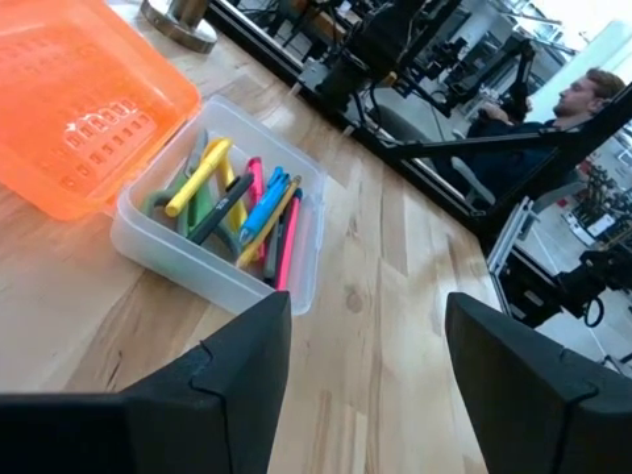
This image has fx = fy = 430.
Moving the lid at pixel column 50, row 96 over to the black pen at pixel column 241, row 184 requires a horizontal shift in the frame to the right.
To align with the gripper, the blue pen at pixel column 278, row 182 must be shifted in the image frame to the right.
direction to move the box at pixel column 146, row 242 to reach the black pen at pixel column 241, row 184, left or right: right
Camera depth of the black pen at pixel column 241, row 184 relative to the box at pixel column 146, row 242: farther.
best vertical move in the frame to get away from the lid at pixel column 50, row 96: down
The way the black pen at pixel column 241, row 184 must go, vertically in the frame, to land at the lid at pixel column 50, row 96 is up.
